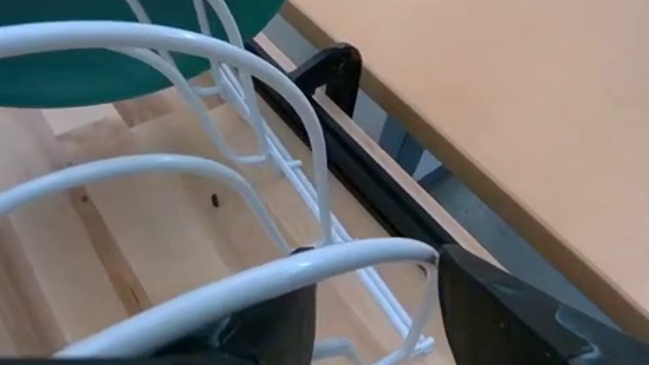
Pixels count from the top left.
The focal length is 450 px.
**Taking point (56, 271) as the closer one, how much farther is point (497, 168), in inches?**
Approximately 3.4 in.

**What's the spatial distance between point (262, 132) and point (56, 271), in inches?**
Close to 5.9 in.

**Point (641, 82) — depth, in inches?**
Close to 16.6 in.

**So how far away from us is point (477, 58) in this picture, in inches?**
About 16.1 in from the camera.

